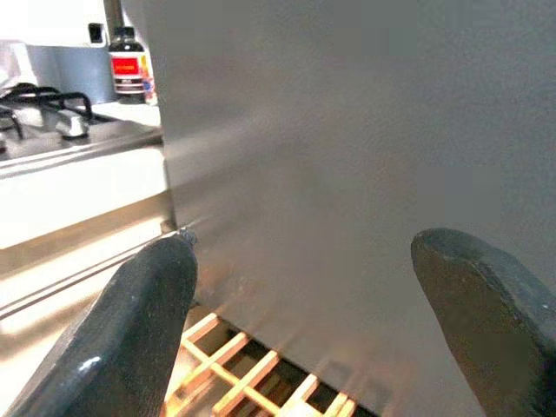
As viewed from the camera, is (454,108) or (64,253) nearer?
(454,108)

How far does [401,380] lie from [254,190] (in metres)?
0.174

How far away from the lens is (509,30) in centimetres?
14.5

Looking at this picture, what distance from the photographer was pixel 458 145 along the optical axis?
6.87 inches

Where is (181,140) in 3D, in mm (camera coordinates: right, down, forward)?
(-88, -63, 307)

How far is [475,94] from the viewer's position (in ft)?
0.529

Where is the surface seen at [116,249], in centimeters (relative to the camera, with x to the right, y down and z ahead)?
(-17.1, 3.7, 36.4)

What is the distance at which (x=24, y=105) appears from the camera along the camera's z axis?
47.4 centimetres

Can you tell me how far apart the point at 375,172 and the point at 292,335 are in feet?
0.572

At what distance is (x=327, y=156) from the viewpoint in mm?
224

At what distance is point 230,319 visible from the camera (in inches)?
14.39

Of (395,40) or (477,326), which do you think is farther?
(395,40)

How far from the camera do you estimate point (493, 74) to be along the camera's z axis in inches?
6.07

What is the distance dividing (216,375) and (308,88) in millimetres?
268

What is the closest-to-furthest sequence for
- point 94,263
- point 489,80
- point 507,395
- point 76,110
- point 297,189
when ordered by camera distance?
point 507,395
point 489,80
point 297,189
point 94,263
point 76,110

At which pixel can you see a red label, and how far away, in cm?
(127, 66), 58.8 cm

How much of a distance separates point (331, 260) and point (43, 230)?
0.241 meters

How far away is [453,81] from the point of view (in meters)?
0.165
